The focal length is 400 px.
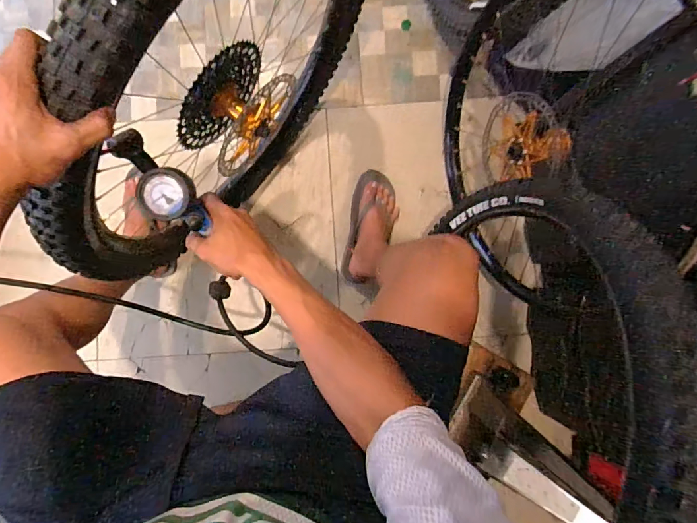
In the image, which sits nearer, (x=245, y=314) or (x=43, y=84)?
(x=43, y=84)

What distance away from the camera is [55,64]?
1.032 feet

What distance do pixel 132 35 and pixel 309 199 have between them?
0.691 m

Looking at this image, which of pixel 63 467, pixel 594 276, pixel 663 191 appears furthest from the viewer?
pixel 594 276

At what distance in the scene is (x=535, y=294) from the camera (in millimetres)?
872

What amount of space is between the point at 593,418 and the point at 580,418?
51 mm

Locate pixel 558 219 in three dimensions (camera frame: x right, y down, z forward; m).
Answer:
(0.383, -0.082, 0.778)

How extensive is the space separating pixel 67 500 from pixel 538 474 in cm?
79.7

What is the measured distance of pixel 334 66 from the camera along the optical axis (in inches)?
35.33

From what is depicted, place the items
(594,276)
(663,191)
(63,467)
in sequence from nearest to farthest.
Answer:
(63,467) → (663,191) → (594,276)

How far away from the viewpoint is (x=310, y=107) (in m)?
0.930

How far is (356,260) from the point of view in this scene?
962 mm

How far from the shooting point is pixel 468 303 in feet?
1.725

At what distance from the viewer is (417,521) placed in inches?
11.31

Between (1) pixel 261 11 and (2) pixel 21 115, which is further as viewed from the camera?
(1) pixel 261 11

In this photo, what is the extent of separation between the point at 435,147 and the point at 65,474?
3.137 ft

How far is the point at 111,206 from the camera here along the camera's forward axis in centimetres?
53.1

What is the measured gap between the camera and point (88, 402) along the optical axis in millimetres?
493

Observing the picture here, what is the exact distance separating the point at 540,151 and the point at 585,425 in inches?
21.13

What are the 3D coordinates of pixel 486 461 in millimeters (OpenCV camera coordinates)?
(286, 420, 905)

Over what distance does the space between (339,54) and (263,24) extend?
0.364m

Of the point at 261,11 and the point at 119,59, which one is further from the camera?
the point at 261,11

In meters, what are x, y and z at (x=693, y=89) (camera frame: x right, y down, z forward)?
(0.409, -0.209, 0.509)
